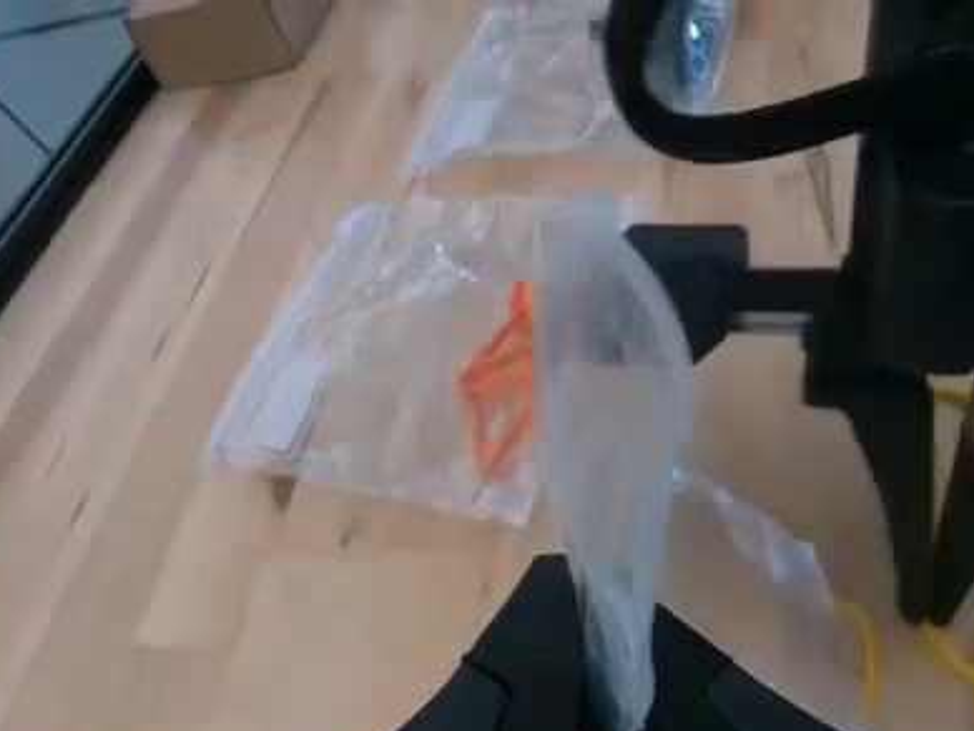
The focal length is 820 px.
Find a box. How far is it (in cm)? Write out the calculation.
Position in the image: (217, 41)
Opposite edges: (136, 45), (307, 45)
Apparent size = 307 - 136 = 171 px
Actual size ≈ 11.4 cm
Distance = focal length · actual size / apparent size = 820 · 11.4 / 171 = 54.7 cm
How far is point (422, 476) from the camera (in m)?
0.30
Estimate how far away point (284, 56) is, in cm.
52.1
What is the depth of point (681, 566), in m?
0.26
